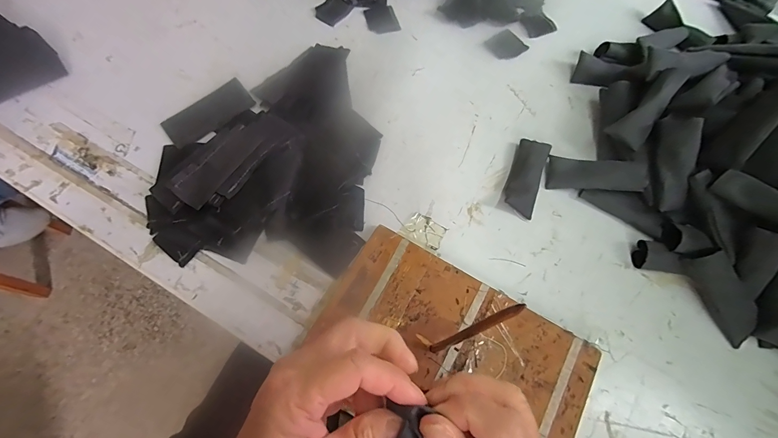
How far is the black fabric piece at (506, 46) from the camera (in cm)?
51.7
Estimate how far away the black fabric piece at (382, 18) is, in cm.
54.2
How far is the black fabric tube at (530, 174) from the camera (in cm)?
43.4
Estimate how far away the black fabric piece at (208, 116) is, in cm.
45.5
